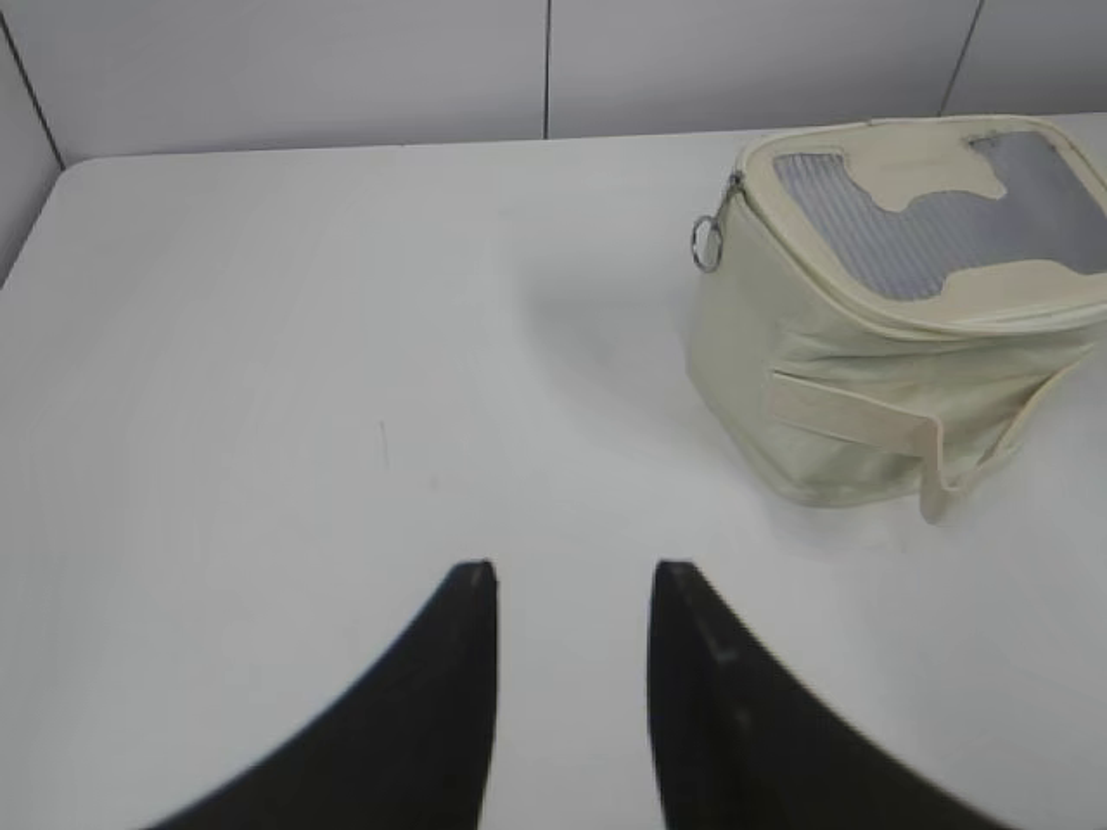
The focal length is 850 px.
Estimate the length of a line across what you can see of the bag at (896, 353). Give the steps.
Physical size: about 18.9 cm
Edge pixels: (896, 121), (896, 497)
Apparent size = 497 - 121 = 376 px
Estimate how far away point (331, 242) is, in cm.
58.7
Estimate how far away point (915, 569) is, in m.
0.41
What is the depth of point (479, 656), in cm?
9.9
